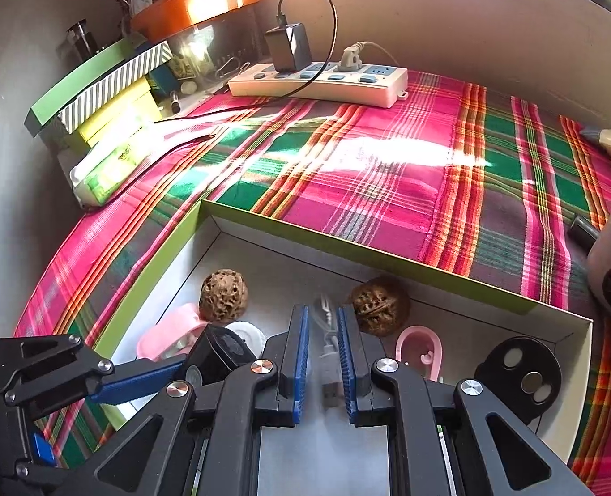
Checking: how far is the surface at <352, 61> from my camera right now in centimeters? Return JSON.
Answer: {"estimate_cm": 27.7}
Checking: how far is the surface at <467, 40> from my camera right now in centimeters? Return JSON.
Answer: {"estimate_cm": 26.8}
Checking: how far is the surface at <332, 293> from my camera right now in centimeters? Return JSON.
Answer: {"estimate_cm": 15.1}
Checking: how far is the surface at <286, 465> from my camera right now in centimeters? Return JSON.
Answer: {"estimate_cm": 10.4}
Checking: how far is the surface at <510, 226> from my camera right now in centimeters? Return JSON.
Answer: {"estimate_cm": 15.0}
